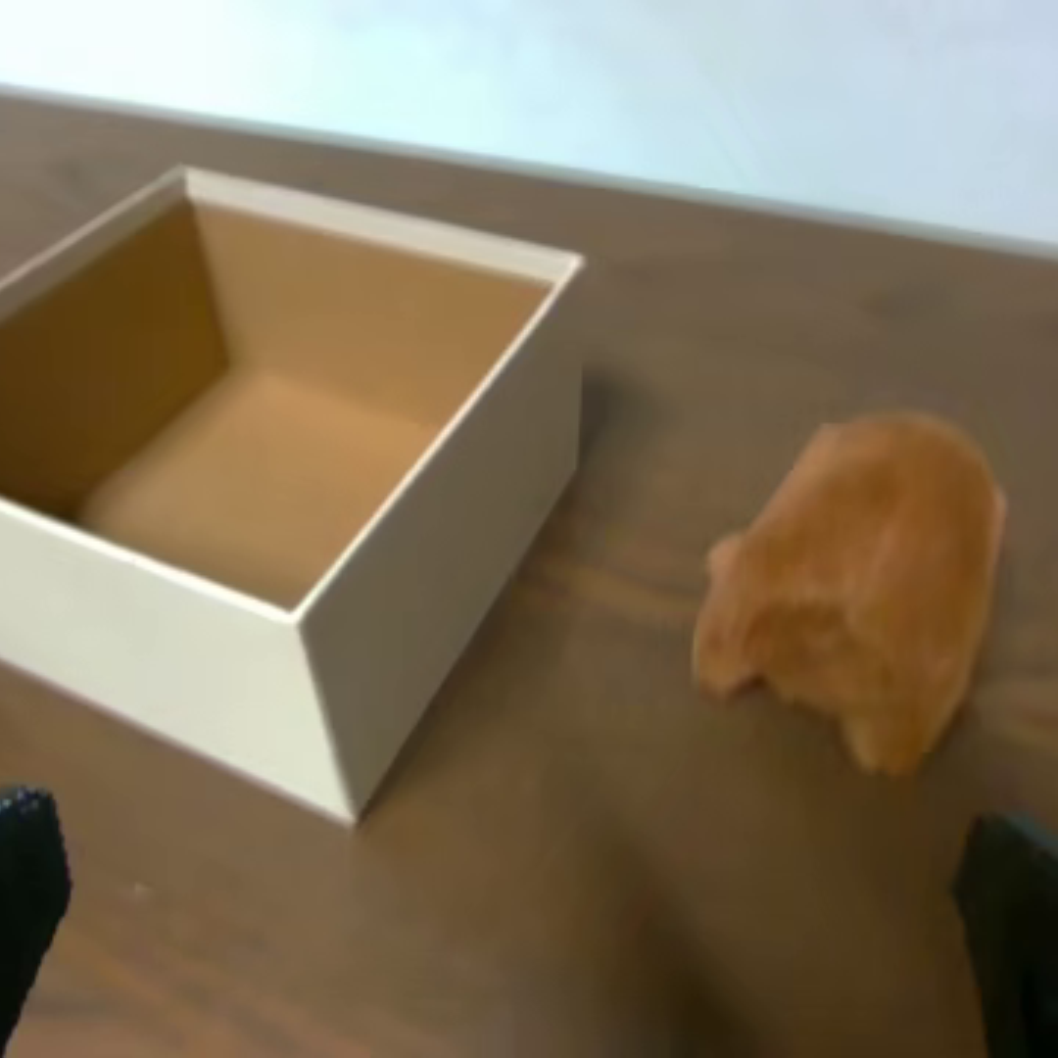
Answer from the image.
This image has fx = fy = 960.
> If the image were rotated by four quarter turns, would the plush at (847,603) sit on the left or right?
right
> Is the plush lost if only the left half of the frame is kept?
yes
